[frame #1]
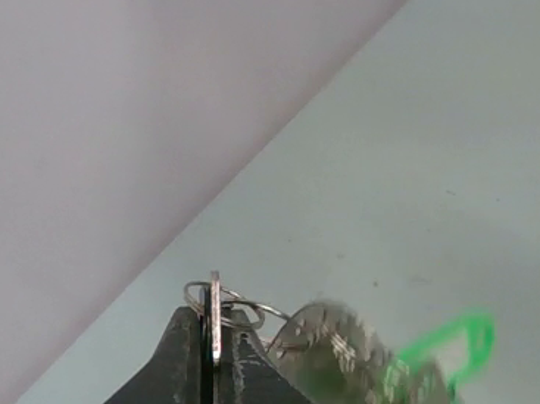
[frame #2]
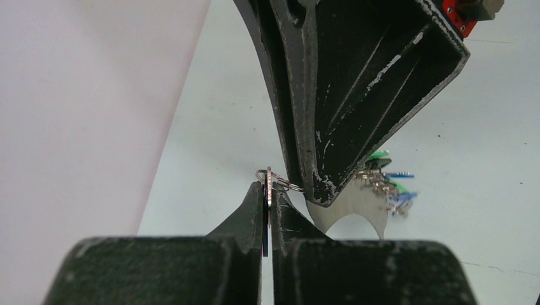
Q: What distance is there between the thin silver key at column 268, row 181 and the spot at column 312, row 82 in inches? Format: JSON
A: {"result_in": 2.3}
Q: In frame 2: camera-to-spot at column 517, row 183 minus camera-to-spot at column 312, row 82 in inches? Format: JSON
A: {"result_in": 7.8}
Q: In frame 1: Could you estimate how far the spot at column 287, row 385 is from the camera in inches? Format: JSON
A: {"result_in": 3.7}
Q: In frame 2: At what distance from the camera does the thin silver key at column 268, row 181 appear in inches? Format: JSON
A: {"result_in": 5.3}
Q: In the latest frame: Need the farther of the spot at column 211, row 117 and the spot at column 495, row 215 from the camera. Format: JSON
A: {"result": "spot at column 211, row 117"}
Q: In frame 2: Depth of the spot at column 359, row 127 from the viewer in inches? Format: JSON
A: {"result_in": 4.3}
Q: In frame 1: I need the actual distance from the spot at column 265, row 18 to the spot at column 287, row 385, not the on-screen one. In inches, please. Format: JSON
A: {"result_in": 24.6}
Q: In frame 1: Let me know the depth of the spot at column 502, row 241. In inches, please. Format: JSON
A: {"result_in": 20.5}
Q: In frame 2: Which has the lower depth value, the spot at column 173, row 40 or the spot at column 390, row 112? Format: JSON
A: {"result": "spot at column 390, row 112"}
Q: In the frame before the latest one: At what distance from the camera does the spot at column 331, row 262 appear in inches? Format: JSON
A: {"result_in": 23.5}
